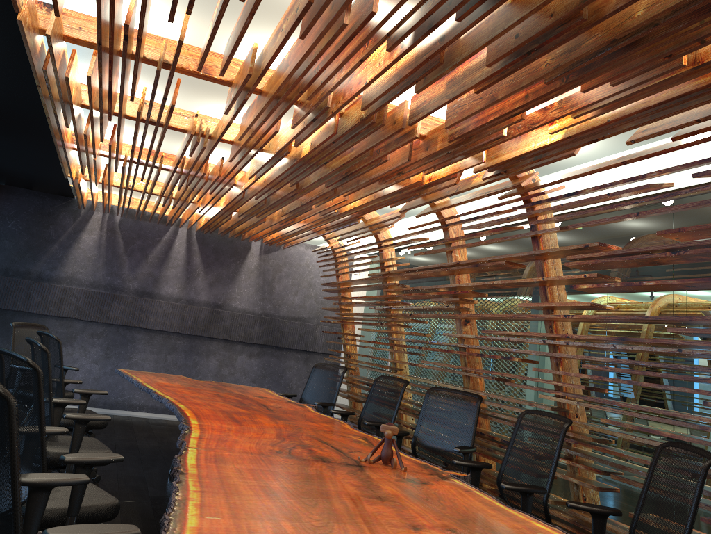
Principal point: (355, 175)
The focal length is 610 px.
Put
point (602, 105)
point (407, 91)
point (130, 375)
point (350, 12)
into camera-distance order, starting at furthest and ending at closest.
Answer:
1. point (130, 375)
2. point (407, 91)
3. point (602, 105)
4. point (350, 12)

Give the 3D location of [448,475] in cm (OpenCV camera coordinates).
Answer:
(56, 179, 365)

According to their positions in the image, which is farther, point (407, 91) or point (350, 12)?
point (407, 91)

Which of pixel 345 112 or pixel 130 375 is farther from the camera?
pixel 130 375

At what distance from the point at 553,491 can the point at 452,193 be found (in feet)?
9.69

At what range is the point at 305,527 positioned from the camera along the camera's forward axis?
87.9 inches

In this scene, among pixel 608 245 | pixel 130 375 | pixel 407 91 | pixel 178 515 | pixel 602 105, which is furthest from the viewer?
pixel 130 375

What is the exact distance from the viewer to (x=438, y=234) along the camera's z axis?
8684 mm

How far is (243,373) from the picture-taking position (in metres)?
9.91

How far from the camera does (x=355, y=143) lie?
453 cm

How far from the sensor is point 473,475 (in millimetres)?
4274

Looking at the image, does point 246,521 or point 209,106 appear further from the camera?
point 209,106

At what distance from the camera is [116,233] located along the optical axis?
9.61m

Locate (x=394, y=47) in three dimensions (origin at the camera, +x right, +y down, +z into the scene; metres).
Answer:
(0.19, -0.63, 3.01)

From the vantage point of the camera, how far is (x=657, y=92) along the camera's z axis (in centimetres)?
310

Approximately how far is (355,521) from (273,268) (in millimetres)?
8158

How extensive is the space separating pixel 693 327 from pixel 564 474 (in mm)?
1509

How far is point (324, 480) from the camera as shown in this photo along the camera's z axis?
9.97ft

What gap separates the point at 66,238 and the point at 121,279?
104 cm

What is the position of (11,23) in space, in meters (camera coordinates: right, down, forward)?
(-2.07, -0.91, 3.66)

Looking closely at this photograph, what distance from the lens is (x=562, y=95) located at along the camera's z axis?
11.7 ft

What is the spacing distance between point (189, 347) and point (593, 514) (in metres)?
7.50

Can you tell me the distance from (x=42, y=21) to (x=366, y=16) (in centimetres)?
226
